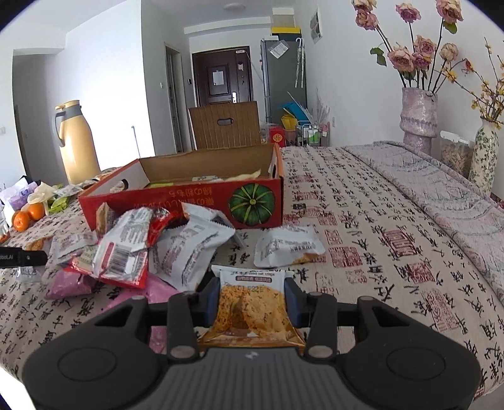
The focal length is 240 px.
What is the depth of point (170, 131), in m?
3.126
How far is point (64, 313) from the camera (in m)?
0.184
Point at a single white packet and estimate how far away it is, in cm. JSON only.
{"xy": [288, 248], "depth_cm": 23.7}
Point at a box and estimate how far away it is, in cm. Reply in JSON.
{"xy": [190, 198], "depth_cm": 29.0}
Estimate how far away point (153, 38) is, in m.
2.168
